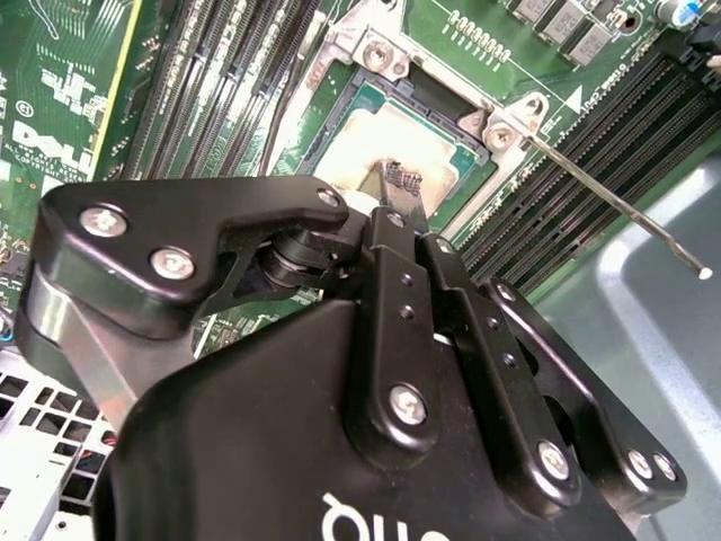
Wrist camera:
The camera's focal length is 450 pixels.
Judging from the image, how far is pixel (74,431) from pixel (395,32) in metres?
Answer: 0.251 m
Judging from the image, how far is pixel (55,108) from pixel (675,407) in metres?
Answer: 0.216 m
Judging from the image, how far is pixel (267,54) from pixel (285,362) in metres?
Answer: 0.101 m
